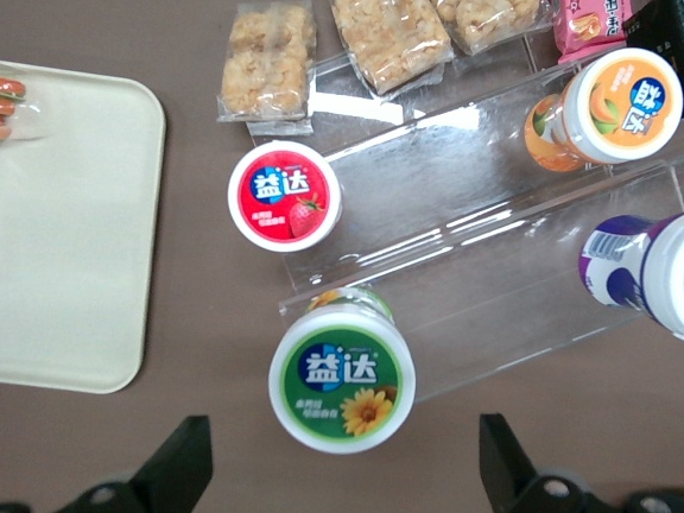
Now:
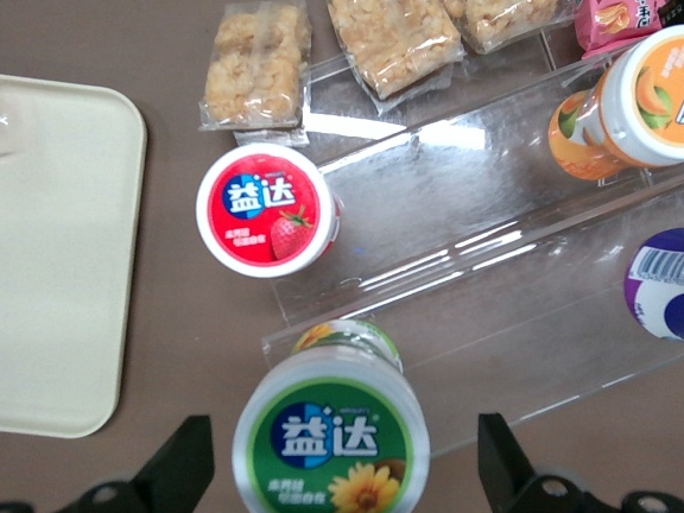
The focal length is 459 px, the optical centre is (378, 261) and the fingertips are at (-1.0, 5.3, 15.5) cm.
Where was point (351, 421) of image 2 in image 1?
[357, 357]
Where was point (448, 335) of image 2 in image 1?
[433, 302]
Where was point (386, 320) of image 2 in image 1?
[382, 288]
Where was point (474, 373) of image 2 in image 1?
[454, 333]
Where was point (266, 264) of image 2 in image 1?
[285, 240]
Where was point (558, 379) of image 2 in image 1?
[523, 338]
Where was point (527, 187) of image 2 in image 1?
[506, 176]
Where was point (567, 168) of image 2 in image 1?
[539, 161]
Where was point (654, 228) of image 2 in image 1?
[605, 215]
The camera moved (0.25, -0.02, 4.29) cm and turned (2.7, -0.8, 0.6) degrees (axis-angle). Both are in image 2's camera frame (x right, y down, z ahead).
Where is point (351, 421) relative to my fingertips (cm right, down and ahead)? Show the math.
Match in image 1: (357, 357)
Lens distortion: small
With the camera's turn undone = (357, 357) rotated by (-2.7, 0.8, -0.6) degrees = (364, 380)
Parallax in y = 380 - 421 = -41 px
Pixels from centre = 380 - 261 = 119 px
Depth = (focal length × move down - pixels from centre × move ahead) / parallax = (459 × (-0.02) - 119 × 4.29) / (-41) = (-9.18 - 510.51) / (-41) = -519.69 / (-41) = 12.7 cm
Right of the camera = (x - centre x) × depth / focal length = (351 - 378) × 12.7 / 459 = -0.7 cm
Down from the camera = (y - centre y) × depth / focal length = (421 - 261) × 12.7 / 459 = 4.4 cm
Offset = (right, down, depth) - fingertips = (-0.7, 4.4, 12.7) - (-1.0, 5.3, 15.5) = (0.3, -0.9, -2.8) cm
Between the fingers? maybe
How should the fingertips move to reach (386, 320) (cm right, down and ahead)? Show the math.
Match in image 1: (382, 288)
Lens distortion: small
With the camera's turn undone = (382, 288) rotated by (-2.7, 0.8, -0.6) degrees = (389, 310)
Parallax in y = 310 - 320 = -10 px
Pixels from centre = 310 - 261 = 49 px
Depth = (focal length × move down - pixels from centre × move ahead) / parallax = (459 × (-0.02) - 49 × 4.29) / (-10) = (-9.18 - 210.21) / (-10) = -219.39 / (-10) = 21.9 cm
Right of the camera = (x - centre x) × depth / focal length = (386 - 378) × 21.9 / 459 = 0.4 cm
Down from the camera = (y - centre y) × depth / focal length = (320 - 261) × 21.9 / 459 = 2.8 cm
Offset = (right, down, depth) - fingertips = (0.4, 2.8, 21.9) - (-1.0, 5.3, 15.5) = (1.4, -2.5, 6.4) cm
Between the fingers? no
